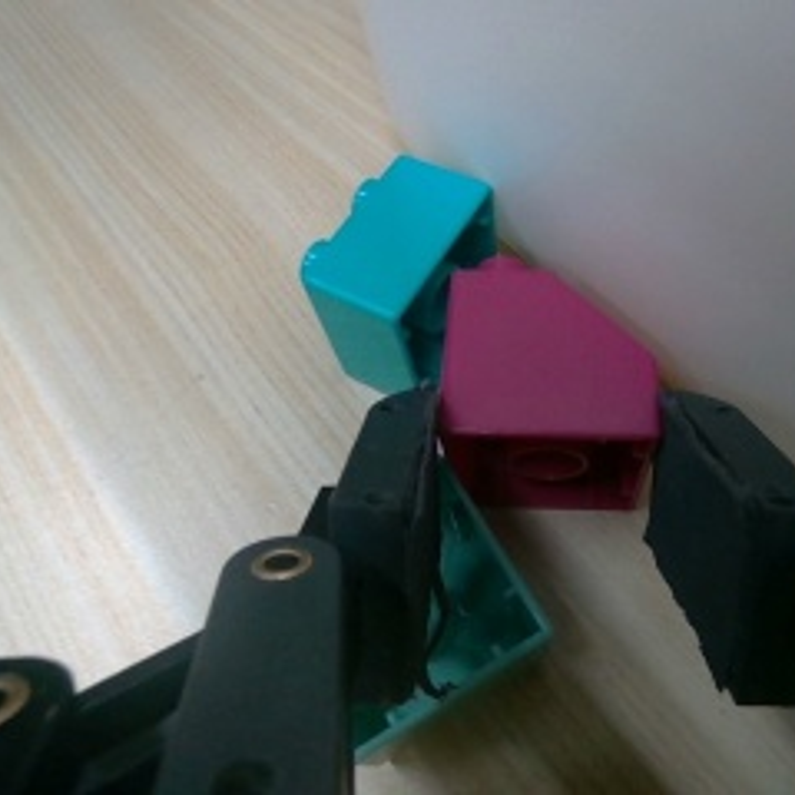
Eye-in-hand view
To line the turquoise block @ 415,233 up horizontally with the magenta block @ 548,422 in the image, which way should it slide, right or left?
A) left B) right
=> B
Name the side of the turquoise block @ 415,233 where the magenta block @ 548,422 is, right or left.
A) left B) right
=> B
